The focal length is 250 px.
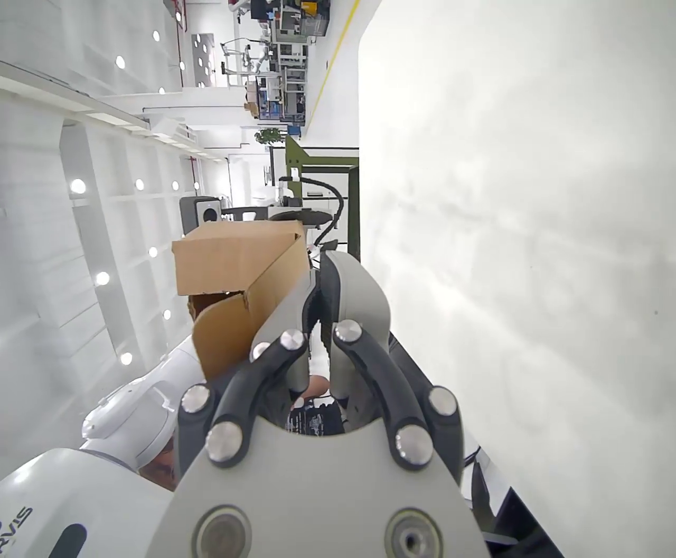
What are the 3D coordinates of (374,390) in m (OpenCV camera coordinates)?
(0.012, 0.036, 0.070)

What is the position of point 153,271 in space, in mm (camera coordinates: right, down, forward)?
(-3253, 169, 4441)

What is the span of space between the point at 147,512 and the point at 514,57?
1.940ft

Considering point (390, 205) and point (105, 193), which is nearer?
point (390, 205)

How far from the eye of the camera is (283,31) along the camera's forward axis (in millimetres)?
2843

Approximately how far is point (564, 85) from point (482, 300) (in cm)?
19.1

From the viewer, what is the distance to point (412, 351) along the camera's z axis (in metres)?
0.430

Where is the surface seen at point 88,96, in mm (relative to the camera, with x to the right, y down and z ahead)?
(-3202, -2169, 2985)

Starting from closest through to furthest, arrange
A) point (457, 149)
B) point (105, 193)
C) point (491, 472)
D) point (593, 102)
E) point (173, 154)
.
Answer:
point (593, 102) < point (457, 149) < point (491, 472) < point (105, 193) < point (173, 154)

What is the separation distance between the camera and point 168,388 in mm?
450

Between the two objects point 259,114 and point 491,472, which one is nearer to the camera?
point 491,472

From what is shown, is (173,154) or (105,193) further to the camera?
(173,154)

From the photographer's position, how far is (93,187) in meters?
3.473

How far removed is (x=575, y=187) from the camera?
0.520 feet

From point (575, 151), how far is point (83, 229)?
5.141 meters

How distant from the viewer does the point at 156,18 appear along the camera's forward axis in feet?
13.752

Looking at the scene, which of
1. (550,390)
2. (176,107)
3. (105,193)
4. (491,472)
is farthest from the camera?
(176,107)

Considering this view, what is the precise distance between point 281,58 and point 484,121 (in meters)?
4.796

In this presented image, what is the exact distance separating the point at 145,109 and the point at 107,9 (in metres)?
1.461

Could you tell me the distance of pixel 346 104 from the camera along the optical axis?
2.361m

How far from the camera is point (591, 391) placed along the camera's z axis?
0.503 ft

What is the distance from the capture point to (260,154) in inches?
217.31

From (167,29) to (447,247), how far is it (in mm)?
6990
